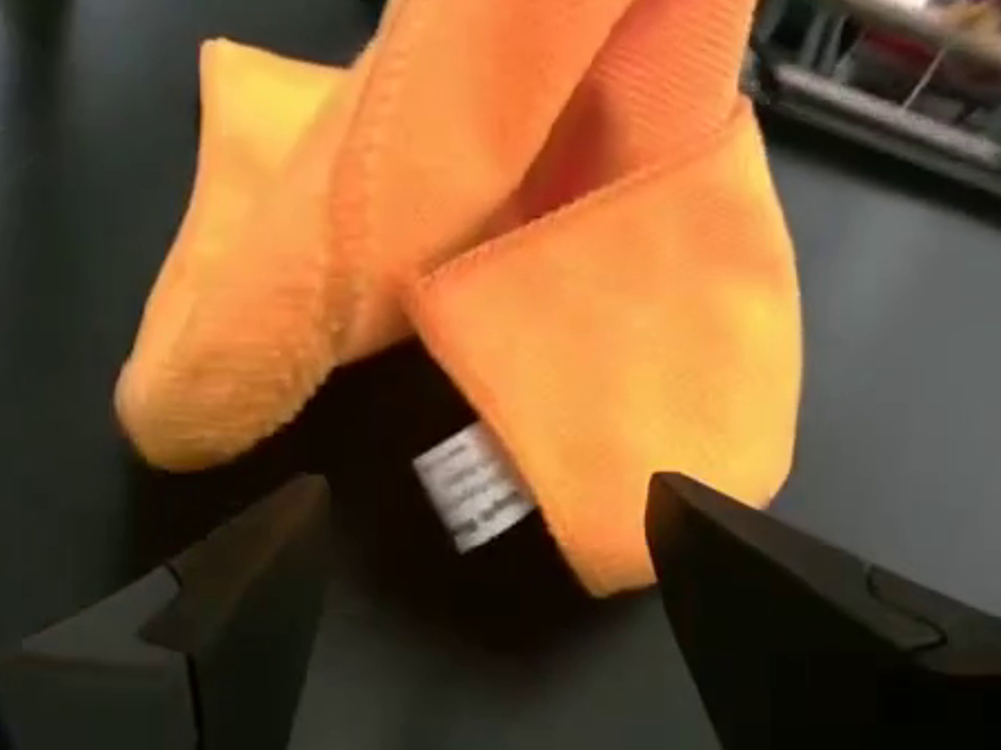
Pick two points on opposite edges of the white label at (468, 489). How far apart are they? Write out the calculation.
Real size ≈ 1.6 cm
Opposite edges: (434, 511), (508, 465)
Size in pixels = √((508 − 434)² + (511 − 465)²) = 87 px
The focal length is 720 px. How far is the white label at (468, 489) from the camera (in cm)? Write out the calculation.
Distance = focal length × real size / size in pixels = 720 × 1.6 / 87 = 13.2 cm
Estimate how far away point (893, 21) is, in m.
1.75
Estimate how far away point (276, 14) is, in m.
0.35
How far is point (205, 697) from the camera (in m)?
0.06
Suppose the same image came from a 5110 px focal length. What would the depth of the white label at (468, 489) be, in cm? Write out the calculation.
Distance = focal length × real size / size in pixels = 5110 × 1.6 / 87 = 94.0 cm
